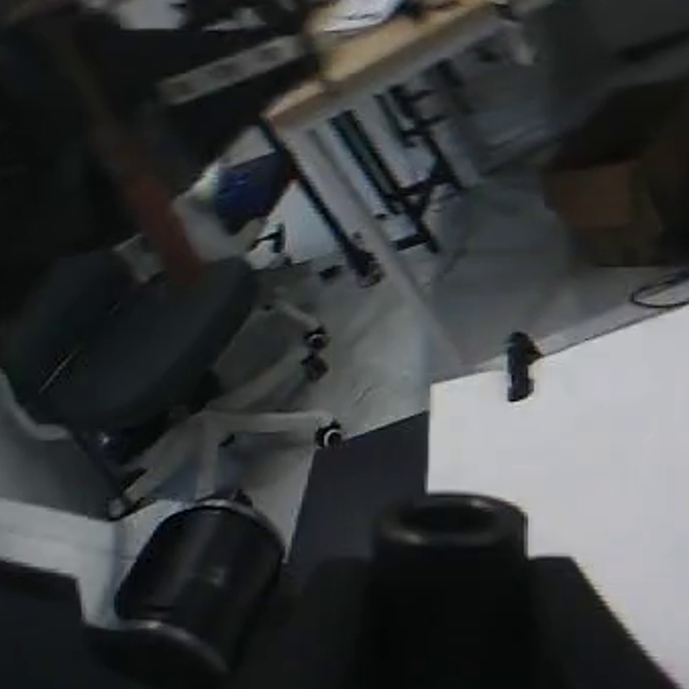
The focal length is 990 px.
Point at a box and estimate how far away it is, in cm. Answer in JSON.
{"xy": [616, 180], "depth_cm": 207.0}
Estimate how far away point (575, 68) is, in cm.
322.1
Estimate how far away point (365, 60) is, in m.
1.760
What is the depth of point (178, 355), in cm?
208.4
